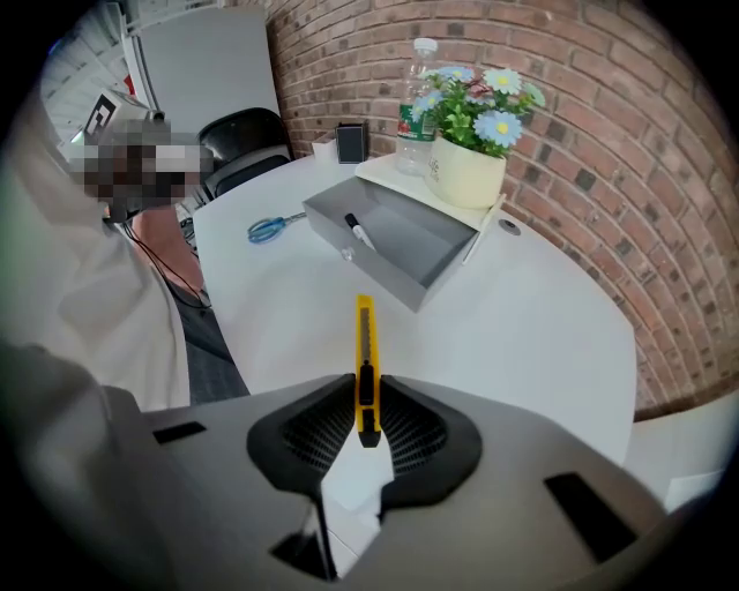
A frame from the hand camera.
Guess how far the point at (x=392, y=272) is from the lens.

It's roughly 19.0 cm from the lens.

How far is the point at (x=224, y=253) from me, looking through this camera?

27.8 cm.

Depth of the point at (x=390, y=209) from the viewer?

I'd say 31.3 cm.

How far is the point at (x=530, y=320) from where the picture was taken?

20.3 cm from the camera.

